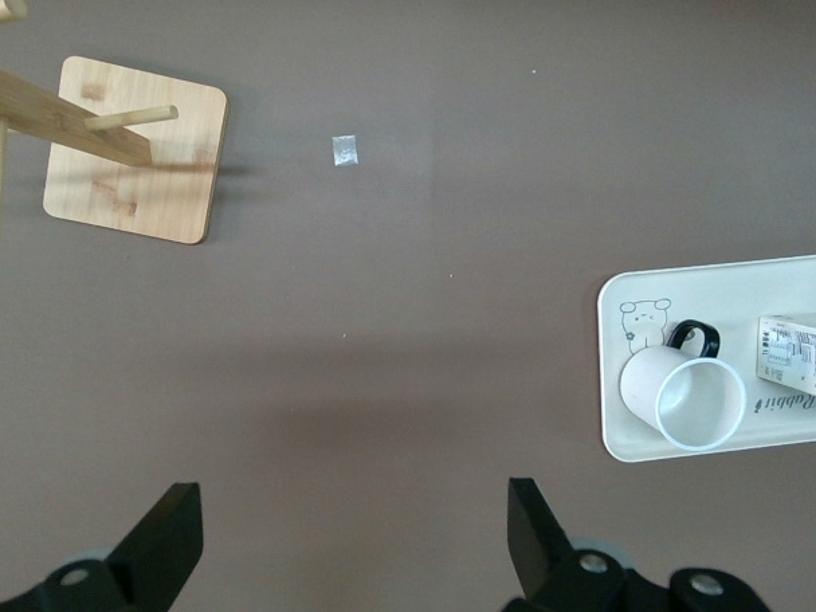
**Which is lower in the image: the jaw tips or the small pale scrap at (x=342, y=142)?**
the jaw tips

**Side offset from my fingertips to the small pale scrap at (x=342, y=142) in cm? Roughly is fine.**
left by 4 centimeters

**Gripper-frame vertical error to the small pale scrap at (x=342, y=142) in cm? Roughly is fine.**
up by 19 centimeters

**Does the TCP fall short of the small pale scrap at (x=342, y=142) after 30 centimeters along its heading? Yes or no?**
yes

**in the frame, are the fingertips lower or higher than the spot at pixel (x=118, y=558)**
higher

